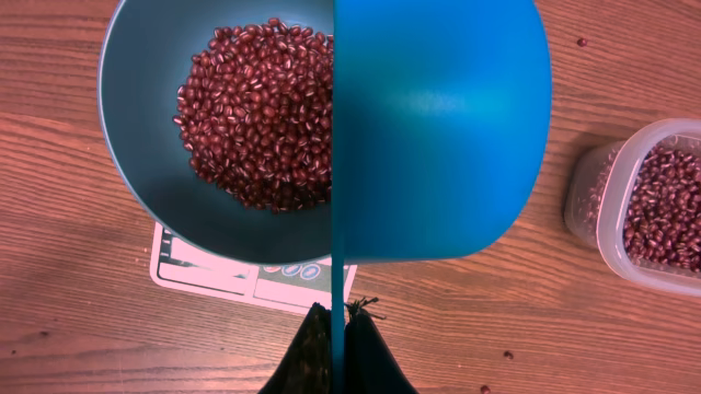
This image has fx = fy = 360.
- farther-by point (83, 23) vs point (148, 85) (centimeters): 6
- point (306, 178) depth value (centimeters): 23
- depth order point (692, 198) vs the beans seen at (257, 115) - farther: point (692, 198)
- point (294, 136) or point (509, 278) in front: point (294, 136)
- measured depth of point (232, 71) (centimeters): 22
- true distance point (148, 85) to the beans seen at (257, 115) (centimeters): 6
